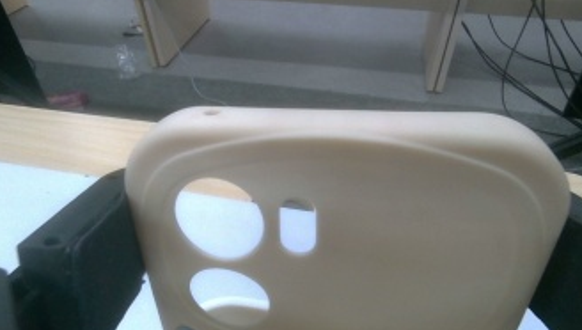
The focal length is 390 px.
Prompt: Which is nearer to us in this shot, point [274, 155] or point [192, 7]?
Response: point [274, 155]

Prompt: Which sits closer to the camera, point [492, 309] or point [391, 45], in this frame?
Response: point [492, 309]

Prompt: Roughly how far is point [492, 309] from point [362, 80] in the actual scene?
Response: 166 centimeters

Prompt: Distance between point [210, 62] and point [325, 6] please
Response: 88 centimeters

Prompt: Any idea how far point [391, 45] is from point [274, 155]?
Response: 200 centimeters

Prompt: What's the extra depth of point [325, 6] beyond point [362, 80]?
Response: 59 centimeters

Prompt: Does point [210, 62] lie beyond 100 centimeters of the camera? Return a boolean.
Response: true

